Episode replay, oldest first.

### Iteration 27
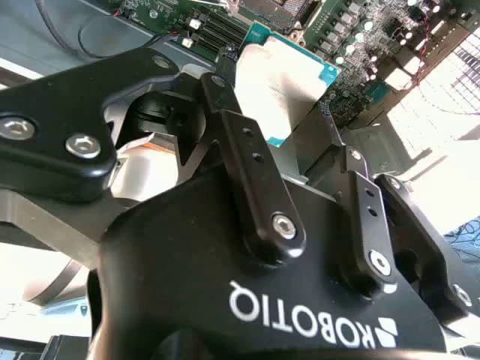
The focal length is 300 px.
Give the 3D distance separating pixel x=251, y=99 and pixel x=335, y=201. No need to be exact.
A straight line from pixel x=251, y=99 to pixel x=335, y=201 would be 3 inches long.
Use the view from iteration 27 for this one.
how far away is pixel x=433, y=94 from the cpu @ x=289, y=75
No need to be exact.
The cpu @ x=289, y=75 and pixel x=433, y=94 are 9 inches apart.
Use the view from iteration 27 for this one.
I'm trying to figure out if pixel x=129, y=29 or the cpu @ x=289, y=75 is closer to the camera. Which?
In the depth comparison of pixel x=129, y=29 and the cpu @ x=289, y=75, the closer one is the cpu @ x=289, y=75.

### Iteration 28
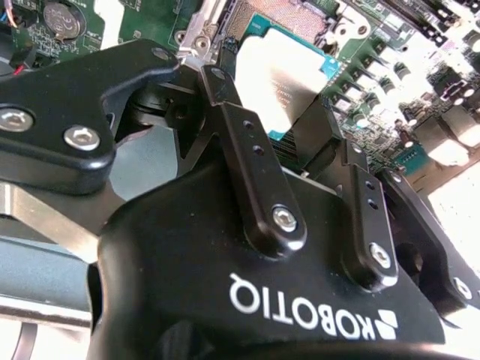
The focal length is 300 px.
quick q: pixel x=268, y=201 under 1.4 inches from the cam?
no
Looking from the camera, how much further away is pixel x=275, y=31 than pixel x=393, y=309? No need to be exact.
In this image, pixel x=275, y=31 is behind pixel x=393, y=309 by roughly 2 inches.
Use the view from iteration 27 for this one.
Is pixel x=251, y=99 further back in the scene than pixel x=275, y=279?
yes
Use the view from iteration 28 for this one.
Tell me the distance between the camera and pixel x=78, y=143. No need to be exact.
From the lens, pixel x=78, y=143 is about 2 inches away.
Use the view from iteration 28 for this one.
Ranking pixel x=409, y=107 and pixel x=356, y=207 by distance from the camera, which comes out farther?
Of the pair pixel x=409, y=107 and pixel x=356, y=207, the one farther out is pixel x=409, y=107.
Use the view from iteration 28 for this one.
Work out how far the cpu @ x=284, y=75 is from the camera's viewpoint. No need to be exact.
The camera is separated from the cpu @ x=284, y=75 by 5 inches.
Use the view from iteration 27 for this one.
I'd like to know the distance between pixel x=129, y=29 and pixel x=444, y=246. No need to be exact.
The actual distance between pixel x=129, y=29 and pixel x=444, y=246 is close to 12 inches.
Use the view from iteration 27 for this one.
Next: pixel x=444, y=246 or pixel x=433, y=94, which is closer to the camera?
Comparing pixel x=444, y=246 with pixel x=433, y=94, the nearer to the camera is pixel x=444, y=246.
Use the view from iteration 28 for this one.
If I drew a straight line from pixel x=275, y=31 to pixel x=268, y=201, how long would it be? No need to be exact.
The actual distance between pixel x=275, y=31 and pixel x=268, y=201 is close to 3 inches.
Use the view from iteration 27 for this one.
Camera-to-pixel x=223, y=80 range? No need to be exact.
Judging by eye, pixel x=223, y=80 is 4 inches from the camera.
